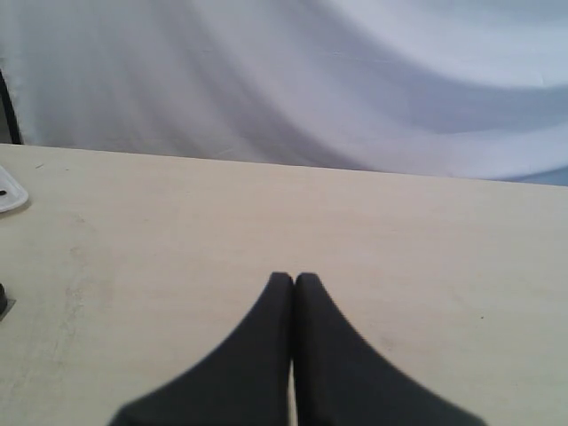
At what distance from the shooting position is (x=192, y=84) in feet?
2.97

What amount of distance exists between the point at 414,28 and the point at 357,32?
0.10 m

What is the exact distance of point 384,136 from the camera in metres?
0.94

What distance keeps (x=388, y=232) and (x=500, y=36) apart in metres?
0.53

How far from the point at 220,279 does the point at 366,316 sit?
150 millimetres

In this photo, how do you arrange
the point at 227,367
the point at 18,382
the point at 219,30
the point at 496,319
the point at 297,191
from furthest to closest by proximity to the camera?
the point at 219,30
the point at 297,191
the point at 496,319
the point at 18,382
the point at 227,367

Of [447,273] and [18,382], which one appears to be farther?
[447,273]

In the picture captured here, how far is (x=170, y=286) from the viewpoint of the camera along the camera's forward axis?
43.4 cm

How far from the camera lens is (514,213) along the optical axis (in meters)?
0.62

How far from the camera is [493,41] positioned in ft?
2.76

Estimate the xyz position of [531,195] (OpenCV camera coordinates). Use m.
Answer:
(0.376, 0.001, 0.669)

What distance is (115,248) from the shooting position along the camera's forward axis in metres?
0.48

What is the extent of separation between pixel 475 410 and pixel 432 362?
48 millimetres

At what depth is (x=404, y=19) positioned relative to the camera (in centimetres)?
80.9

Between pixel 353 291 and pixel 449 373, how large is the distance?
0.12 metres

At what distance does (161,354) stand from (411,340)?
216 mm

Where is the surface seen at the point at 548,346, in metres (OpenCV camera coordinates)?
(0.238, 0.136, 0.396)

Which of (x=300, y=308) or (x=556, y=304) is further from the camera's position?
(x=556, y=304)

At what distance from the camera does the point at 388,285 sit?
0.46m

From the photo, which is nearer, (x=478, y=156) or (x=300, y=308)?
(x=300, y=308)

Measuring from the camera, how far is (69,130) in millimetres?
999

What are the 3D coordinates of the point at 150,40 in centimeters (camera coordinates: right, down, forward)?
(-26.0, -30.5, 86.7)

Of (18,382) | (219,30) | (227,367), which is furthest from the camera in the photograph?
(219,30)
